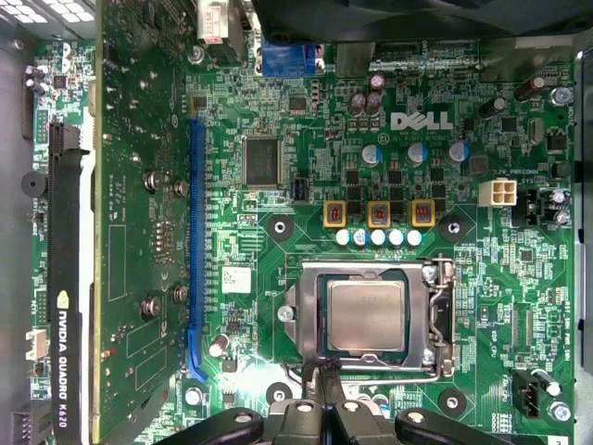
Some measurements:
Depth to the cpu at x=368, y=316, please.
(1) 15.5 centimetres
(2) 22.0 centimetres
(1)
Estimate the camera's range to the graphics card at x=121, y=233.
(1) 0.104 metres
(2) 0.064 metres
(1)
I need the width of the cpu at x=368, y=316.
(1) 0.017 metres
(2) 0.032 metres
(2)
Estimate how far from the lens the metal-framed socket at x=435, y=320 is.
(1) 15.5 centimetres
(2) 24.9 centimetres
(1)
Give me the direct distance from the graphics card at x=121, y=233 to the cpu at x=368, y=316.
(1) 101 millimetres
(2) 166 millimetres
(1)
